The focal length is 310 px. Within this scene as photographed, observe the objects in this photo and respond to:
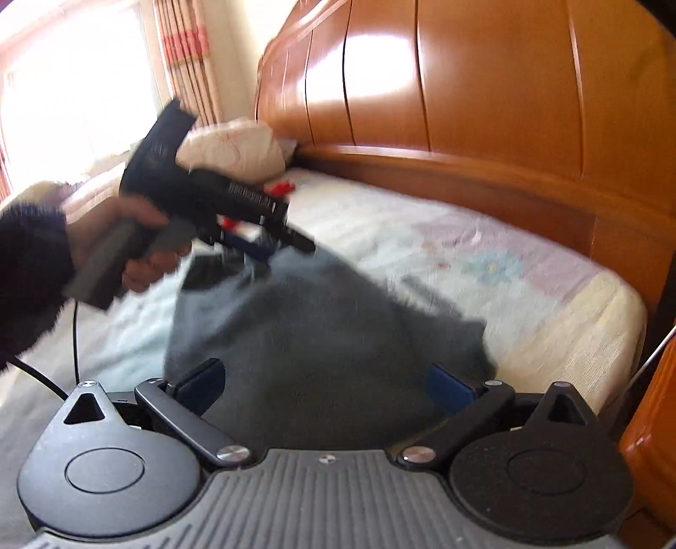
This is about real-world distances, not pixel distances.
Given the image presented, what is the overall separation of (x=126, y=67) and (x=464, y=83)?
2817mm

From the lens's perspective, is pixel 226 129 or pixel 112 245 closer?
pixel 112 245

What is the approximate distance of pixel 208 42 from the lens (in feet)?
5.85

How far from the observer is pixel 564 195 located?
0.23 meters

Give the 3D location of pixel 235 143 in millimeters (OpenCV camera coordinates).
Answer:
(-270, -429, 818)

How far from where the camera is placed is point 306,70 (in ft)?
2.49

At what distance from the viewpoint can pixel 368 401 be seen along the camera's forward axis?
5.81 inches

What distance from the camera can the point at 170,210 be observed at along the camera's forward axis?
20.9 centimetres

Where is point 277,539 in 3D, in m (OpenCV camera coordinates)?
(-0.008, 0.037, 0.036)

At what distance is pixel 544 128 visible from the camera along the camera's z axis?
9.30 inches

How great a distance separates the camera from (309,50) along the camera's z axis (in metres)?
0.72

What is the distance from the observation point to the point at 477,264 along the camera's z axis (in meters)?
0.27

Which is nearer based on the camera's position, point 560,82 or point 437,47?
point 560,82

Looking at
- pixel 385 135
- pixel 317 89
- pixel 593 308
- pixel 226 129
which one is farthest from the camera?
pixel 226 129

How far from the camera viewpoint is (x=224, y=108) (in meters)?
2.10

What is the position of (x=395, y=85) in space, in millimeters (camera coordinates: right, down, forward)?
(113, -346, 440)

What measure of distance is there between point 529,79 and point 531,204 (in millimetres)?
143

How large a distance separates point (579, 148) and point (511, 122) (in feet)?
0.30

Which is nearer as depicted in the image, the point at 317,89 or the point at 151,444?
the point at 151,444

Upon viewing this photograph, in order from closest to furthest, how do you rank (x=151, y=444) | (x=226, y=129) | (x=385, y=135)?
(x=151, y=444), (x=385, y=135), (x=226, y=129)

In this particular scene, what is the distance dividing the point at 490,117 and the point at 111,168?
8.703ft

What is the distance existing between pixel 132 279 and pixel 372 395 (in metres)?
0.19

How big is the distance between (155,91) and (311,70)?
2069mm
